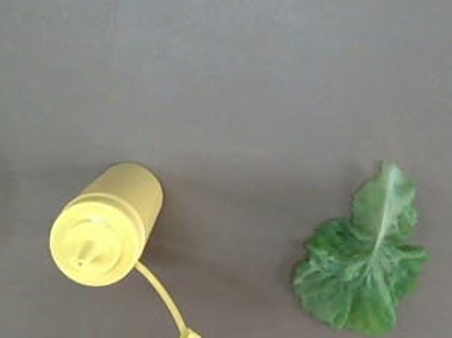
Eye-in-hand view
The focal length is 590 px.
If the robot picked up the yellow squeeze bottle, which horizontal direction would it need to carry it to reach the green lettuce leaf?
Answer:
right
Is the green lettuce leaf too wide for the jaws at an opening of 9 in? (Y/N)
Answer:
N.
